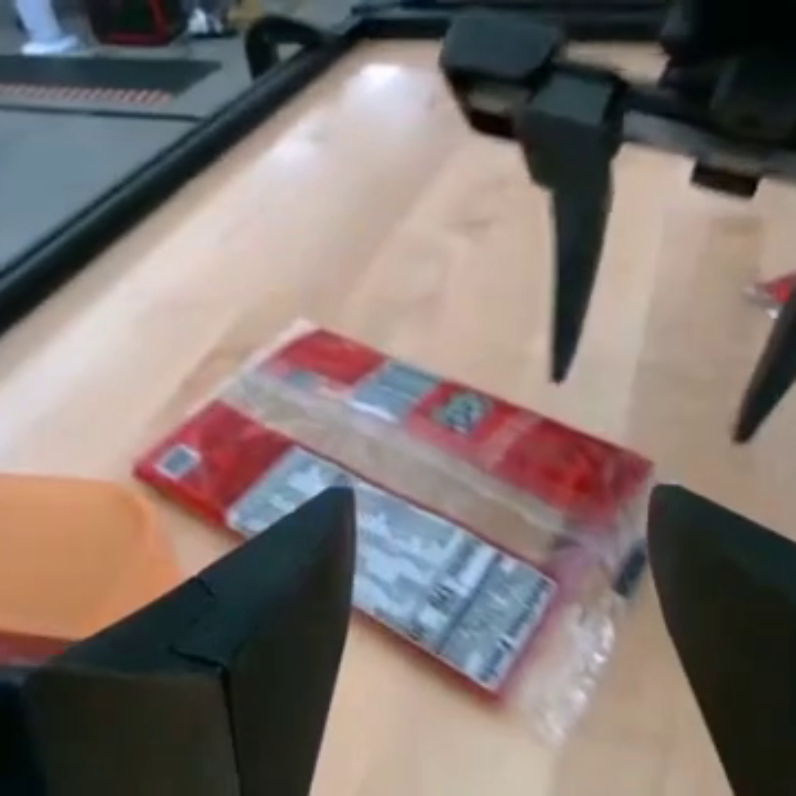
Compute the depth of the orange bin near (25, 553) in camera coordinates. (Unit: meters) 0.195
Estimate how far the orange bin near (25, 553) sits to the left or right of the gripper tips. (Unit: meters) 0.125 to the left
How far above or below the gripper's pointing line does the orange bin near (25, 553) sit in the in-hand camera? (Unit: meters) 0.050 down
